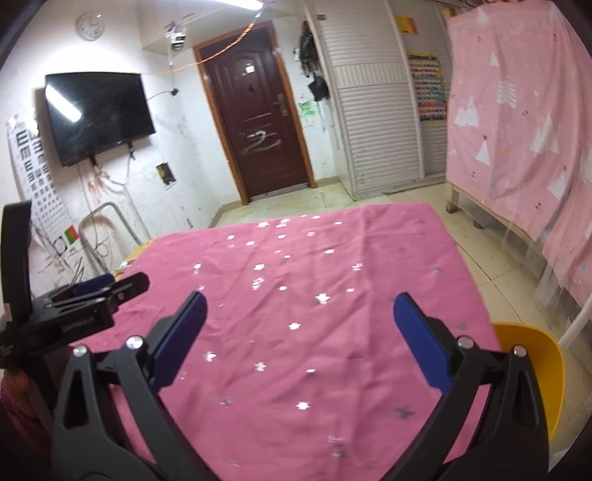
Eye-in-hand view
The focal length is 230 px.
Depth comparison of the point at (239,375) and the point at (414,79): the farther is the point at (414,79).
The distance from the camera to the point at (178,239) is 0.43 m.
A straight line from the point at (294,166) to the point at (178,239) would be 2.24 m long.
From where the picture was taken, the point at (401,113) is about 1.66 m away.
